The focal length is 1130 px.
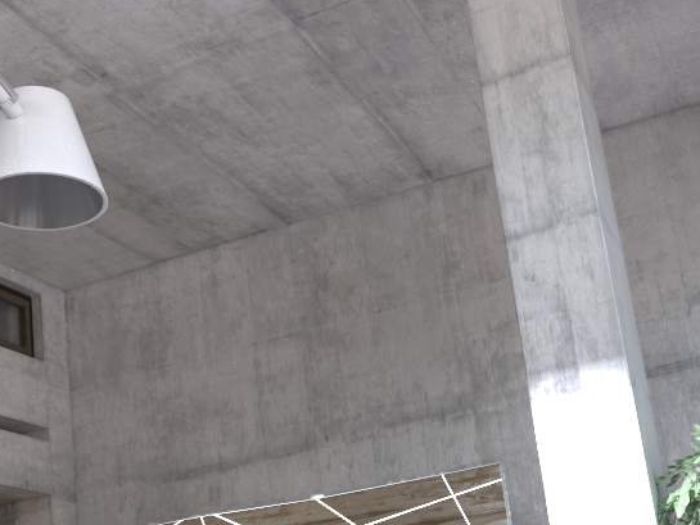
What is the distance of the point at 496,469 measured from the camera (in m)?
7.92

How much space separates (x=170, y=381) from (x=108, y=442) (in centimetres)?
75

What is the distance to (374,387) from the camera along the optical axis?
8.55m

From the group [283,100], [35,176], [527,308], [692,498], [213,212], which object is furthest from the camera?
[213,212]

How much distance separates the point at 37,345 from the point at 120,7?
396 centimetres

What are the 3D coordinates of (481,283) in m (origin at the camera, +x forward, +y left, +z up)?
(8.46, -0.98, -0.16)

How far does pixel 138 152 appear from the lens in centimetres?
799

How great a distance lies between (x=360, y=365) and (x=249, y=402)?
0.98 metres

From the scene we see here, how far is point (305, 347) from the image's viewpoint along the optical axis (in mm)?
8906

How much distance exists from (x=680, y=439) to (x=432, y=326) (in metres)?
2.04

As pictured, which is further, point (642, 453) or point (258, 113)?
point (258, 113)

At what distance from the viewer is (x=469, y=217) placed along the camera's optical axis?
867cm

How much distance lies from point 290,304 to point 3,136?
5290mm

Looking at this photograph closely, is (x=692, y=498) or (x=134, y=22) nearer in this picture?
(x=692, y=498)

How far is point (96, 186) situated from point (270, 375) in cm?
518

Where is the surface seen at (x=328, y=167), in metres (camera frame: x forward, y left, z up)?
(8.49, 0.16, 0.68)

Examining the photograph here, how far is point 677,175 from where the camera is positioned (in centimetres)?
810

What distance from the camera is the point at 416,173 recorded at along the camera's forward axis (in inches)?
344

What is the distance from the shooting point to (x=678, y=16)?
7.17 meters

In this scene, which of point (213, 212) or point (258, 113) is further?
point (213, 212)

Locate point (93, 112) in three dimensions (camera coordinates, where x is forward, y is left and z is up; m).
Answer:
(7.47, 1.63, 0.94)

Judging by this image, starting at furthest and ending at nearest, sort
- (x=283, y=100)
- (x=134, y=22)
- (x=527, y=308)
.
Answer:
(x=283, y=100)
(x=134, y=22)
(x=527, y=308)

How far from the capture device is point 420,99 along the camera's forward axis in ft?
25.4
